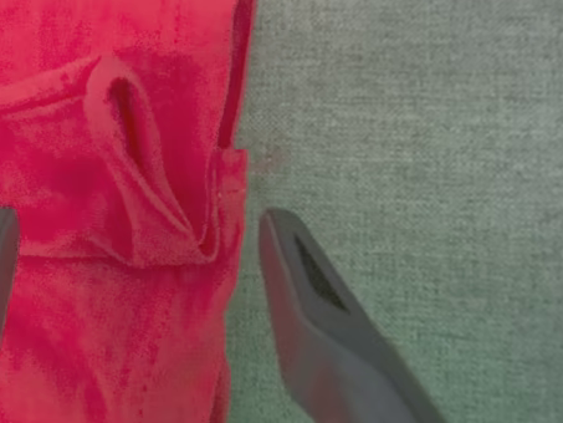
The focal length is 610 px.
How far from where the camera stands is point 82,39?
0.12 m

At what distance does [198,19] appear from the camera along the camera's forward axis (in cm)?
12.2

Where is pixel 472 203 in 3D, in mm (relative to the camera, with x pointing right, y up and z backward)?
(37, 2, -137)

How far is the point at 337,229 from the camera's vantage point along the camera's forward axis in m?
0.14

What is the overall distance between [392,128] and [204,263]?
1.92 inches

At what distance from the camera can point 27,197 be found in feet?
0.40

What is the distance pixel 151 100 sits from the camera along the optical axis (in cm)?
12.2

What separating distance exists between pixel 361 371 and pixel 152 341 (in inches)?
2.32

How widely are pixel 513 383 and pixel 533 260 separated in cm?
2.4

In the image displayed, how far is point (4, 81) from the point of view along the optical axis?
0.12 metres

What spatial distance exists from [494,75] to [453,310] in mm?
49

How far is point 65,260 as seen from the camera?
0.419 ft

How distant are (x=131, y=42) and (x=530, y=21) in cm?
8.3

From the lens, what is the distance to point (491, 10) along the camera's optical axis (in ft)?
0.46

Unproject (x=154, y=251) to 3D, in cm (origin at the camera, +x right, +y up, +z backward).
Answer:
(-2.5, -0.8, -12.4)

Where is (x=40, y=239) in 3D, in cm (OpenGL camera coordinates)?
(-4.9, -0.7, -12.3)

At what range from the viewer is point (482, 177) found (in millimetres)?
137

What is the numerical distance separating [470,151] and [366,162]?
0.02 m
